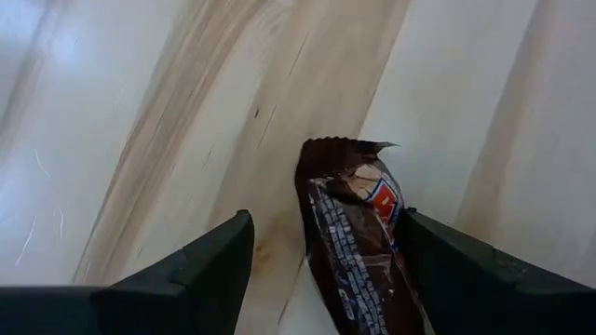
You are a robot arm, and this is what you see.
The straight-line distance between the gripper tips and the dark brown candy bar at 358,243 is 0.6 in.
